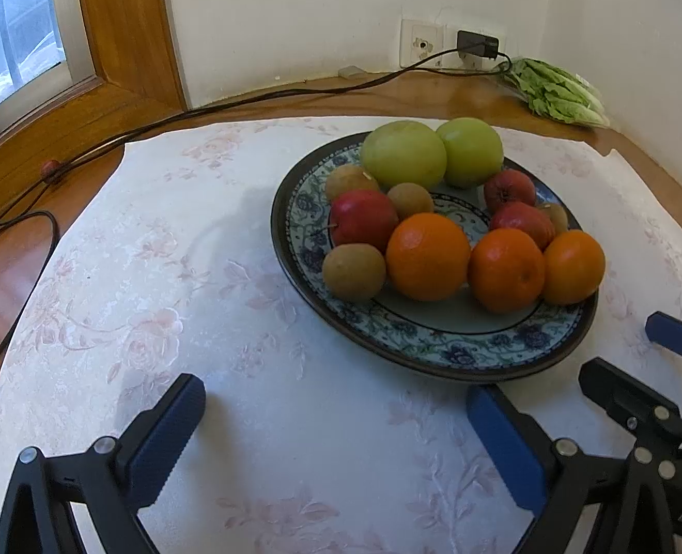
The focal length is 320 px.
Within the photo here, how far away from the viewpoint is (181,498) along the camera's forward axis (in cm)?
8.1

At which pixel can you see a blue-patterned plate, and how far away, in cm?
[451,352], 11.0 cm

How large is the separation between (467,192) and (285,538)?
199mm

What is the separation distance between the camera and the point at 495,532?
73 millimetres

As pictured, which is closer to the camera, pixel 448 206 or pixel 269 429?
pixel 269 429

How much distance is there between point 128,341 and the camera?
0.393ft

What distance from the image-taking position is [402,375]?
115 mm

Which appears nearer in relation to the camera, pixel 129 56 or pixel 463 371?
pixel 463 371

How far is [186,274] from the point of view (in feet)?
0.48

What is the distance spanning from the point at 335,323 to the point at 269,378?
0.03 m

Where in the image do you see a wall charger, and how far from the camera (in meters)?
(476, 44), 0.380 meters

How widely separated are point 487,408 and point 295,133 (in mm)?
253

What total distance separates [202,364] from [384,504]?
87mm

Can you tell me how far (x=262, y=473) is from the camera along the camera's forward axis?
9.0cm

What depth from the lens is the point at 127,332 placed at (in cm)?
12.3

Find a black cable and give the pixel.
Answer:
(265, 95)

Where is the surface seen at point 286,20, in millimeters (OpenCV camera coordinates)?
(-69, -339, 310)

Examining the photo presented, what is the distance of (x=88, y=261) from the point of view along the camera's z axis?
152 mm

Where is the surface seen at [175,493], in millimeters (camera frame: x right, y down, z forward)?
(-59, 77, 82)
